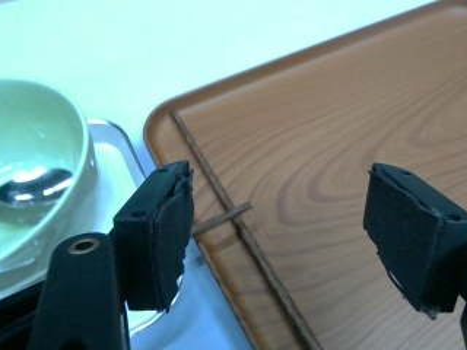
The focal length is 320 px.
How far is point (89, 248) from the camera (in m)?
0.069
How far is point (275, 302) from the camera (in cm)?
17.4
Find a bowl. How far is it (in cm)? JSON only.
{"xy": [15, 127], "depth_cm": 19.2}
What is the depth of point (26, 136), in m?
0.196
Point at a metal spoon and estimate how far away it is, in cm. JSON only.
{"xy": [19, 203], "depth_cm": 18.0}
